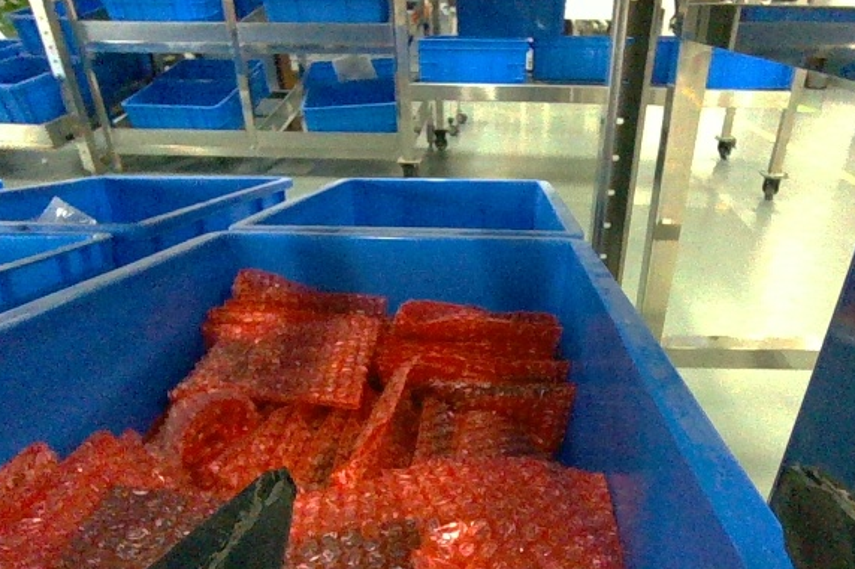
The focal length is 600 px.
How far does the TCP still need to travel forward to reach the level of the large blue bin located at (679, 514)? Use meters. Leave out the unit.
0.077

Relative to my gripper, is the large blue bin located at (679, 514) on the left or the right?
right

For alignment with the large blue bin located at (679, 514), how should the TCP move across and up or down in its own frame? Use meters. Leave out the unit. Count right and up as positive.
(0.059, -0.081)

